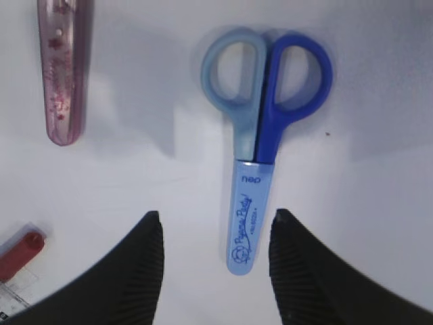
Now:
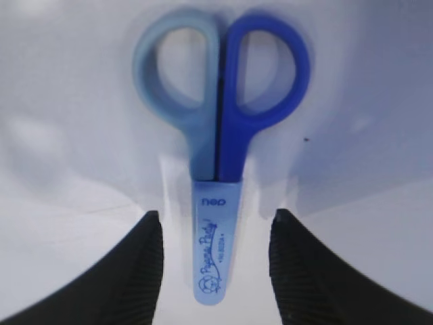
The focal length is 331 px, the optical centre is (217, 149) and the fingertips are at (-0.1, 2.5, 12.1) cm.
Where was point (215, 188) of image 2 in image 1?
[253, 168]
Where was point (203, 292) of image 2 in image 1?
[235, 262]
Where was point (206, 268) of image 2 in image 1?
[239, 238]
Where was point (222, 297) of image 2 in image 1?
[250, 269]
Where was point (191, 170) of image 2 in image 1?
[235, 152]
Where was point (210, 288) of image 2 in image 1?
[240, 258]
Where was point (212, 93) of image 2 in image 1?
[258, 92]
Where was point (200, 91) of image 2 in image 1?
[248, 91]
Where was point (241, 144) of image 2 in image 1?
[275, 134]
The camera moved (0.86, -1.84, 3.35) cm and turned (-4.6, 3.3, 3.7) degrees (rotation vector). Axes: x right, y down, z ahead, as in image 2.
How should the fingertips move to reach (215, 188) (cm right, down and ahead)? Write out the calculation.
Match in image 1: (253, 168)
Lens distortion: small
Corrected for the turn = (253, 168) rotated by (4.6, -3.3, -3.7) degrees = (234, 140)
Shift in y = 140 - 188 = -48 px
Pixels from centre = 140 - 149 = -9 px
Depth = (focal length * move down - pixels from centre * move ahead) / shift = (331 * (-1.84) - (-9) * 3.35) / (-48) = (-609.04 - (-30.15)) / (-48) = -578.89 / (-48) = 12.1 cm
Right of the camera = (x - centre x) * depth / focal length = (215 - 217) * 12.1 / 331 = -0.1 cm
Down from the camera = (y - centre y) * depth / focal length = (188 - 149) * 12.1 / 331 = 1.4 cm
Offset = (right, down, depth) - fingertips = (-0.1, 1.4, 12.1) - (-0.1, 2.5, 12.1) = (0.0, -1.1, 0.0) cm
Between the fingers? maybe
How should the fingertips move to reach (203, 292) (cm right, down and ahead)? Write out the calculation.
Match in image 1: (235, 262)
Lens distortion: small
Corrected for the turn = (235, 262) rotated by (4.6, -3.3, -3.7) degrees = (222, 232)
Shift in y = 232 - 292 = -60 px
Pixels from centre = 232 - 149 = 83 px
Depth = (focal length * move down - pixels from centre * move ahead) / shift = (331 * (-1.84) - 83 * 3.35) / (-60) = (-609.04 - 278.05) / (-60) = -887.09 / (-60) = 14.8 cm
Right of the camera = (x - centre x) * depth / focal length = (203 - 217) * 14.8 / 331 = -0.6 cm
Down from the camera = (y - centre y) * depth / focal length = (292 - 149) * 14.8 / 331 = 6.4 cm
Offset = (right, down, depth) - fingertips = (-0.6, 6.4, 14.8) - (-0.1, 2.5, 12.1) = (-0.5, 3.9, 2.7) cm
Between the fingers? no
